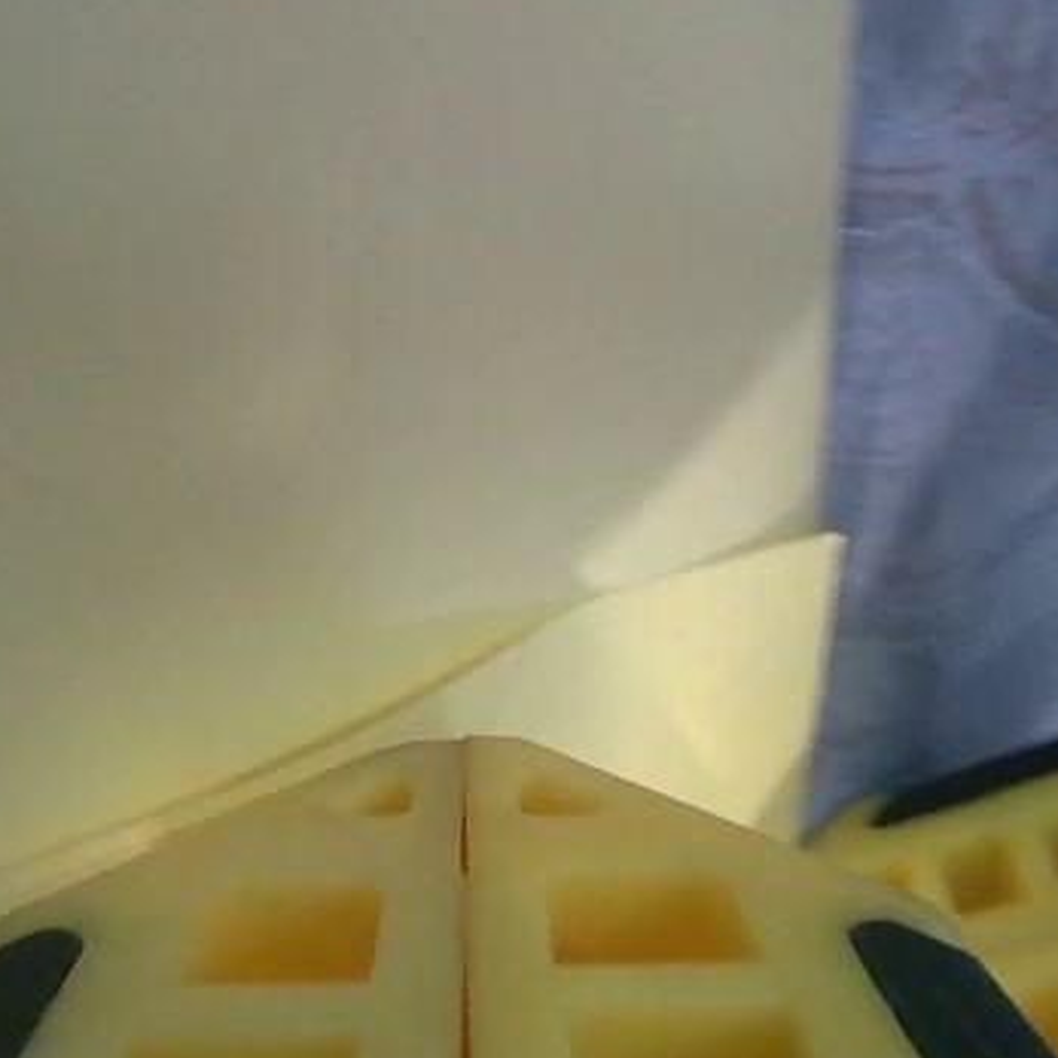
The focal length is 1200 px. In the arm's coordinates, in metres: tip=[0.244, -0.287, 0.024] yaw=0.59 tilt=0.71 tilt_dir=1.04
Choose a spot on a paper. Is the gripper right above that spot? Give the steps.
Paper: pixel (236, 80)
Going straight down, the gripper lands at: (389, 760)
Error right in the picture ≈ -0.012 m
Error up in the picture ≈ 0.055 m
Picture right, in the arm's axes = (cos(yaw), sin(yaw)) = (cos(0.59), sin(0.59)) = (0.831, 0.556)
Picture up, in the arm's axes = (-sin(yaw), cos(yaw)) = (-0.556, 0.831)
Move = error right × picture right + error up × picture up = -0.012 × (0.831, 0.556) + 0.055 × (-0.556, 0.831) = (-0.041, 0.039) m
Goal = tip + move = (0.244, -0.287) + (-0.041, 0.039) = (0.203, -0.248) m
Distance to move = √((-0.041)² + 0.039²) = 0.057 m
Lined up (within 0.02 m)? 0.057 ≥ 0.02, so no
